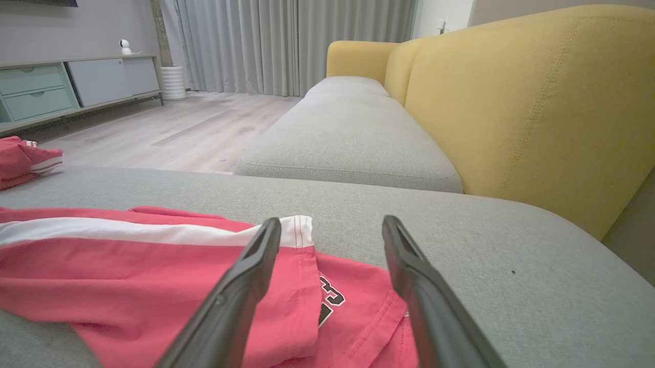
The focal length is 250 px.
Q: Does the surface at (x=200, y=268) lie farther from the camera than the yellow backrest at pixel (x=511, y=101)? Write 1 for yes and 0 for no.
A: 0
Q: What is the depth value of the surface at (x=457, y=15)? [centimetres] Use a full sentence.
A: Seen from the camera, the surface at (x=457, y=15) lies at a depth of 161.5 centimetres.
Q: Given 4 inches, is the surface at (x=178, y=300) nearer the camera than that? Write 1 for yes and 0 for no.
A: 0
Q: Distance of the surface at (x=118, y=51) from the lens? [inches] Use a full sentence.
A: From the viewpoint of this photo, the surface at (x=118, y=51) is 94.2 inches away.
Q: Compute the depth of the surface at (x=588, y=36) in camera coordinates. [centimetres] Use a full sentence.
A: The surface at (x=588, y=36) appears at a camera distance of 37.9 centimetres.
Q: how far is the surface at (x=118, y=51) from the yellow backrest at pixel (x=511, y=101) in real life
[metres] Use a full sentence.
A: The yellow backrest at pixel (x=511, y=101) and the surface at (x=118, y=51) sit about 3.358 metres from each other.
